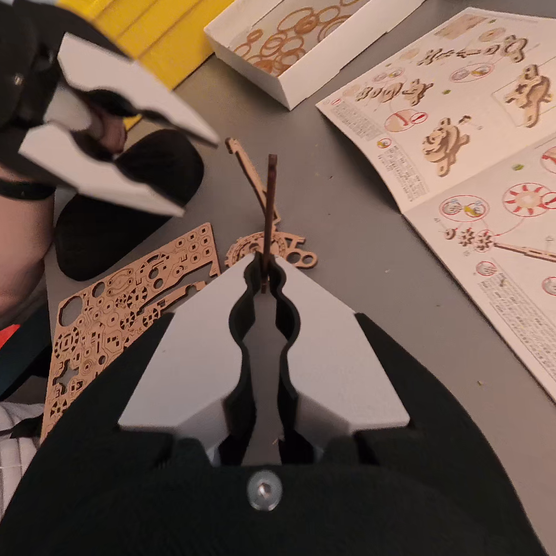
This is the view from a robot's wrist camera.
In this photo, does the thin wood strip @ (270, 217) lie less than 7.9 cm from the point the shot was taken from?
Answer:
No
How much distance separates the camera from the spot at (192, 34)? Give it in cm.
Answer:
Around 36.3 cm.
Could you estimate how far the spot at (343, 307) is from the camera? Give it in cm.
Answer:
Close to 9.8 cm.
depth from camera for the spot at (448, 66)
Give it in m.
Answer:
The camera is 0.221 m from the spot at (448, 66).
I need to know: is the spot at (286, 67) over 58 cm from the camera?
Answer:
No
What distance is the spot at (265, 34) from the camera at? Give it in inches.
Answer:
Somewhere near 14.2 in.
